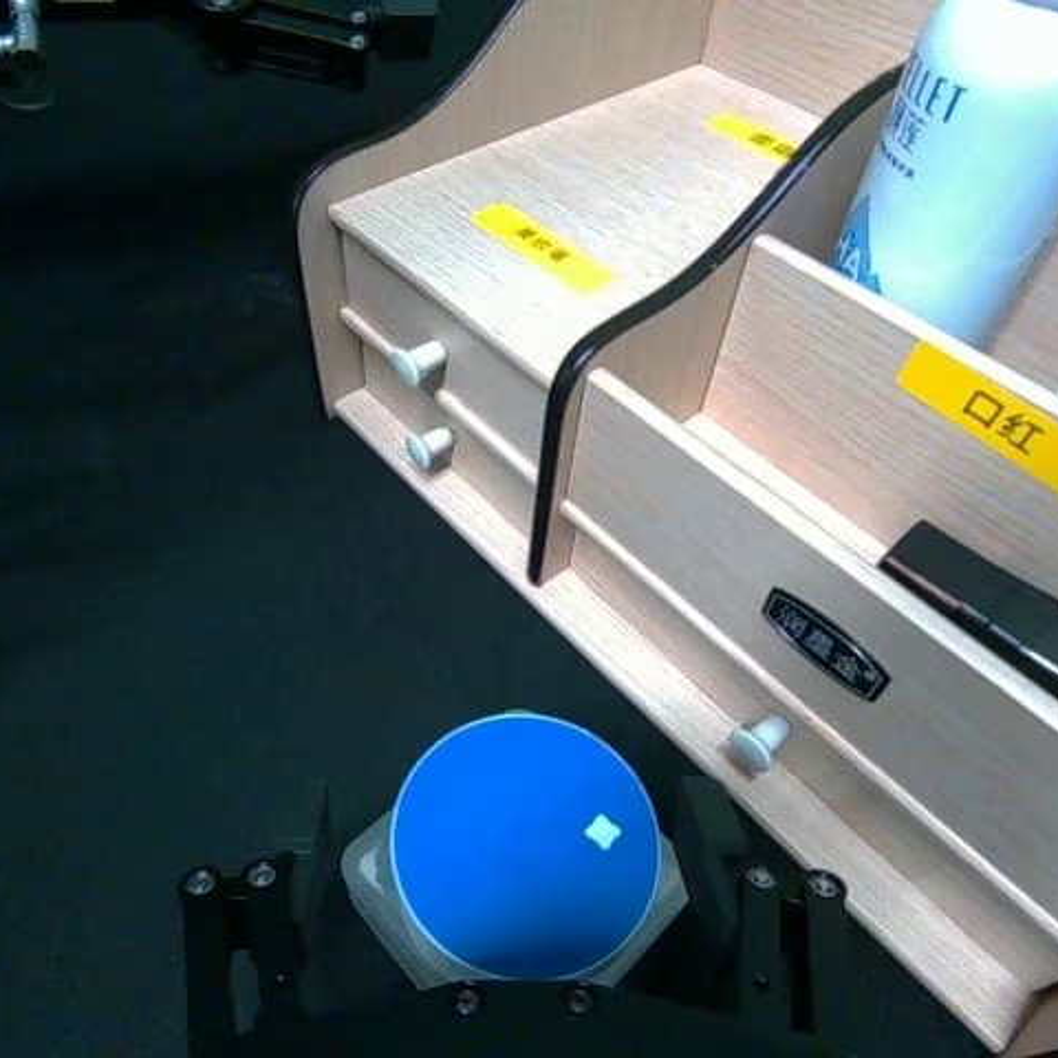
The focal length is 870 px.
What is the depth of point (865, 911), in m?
0.21
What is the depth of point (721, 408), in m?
0.25
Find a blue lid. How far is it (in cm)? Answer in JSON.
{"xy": [525, 838], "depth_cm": 17.1}
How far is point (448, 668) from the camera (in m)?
0.26
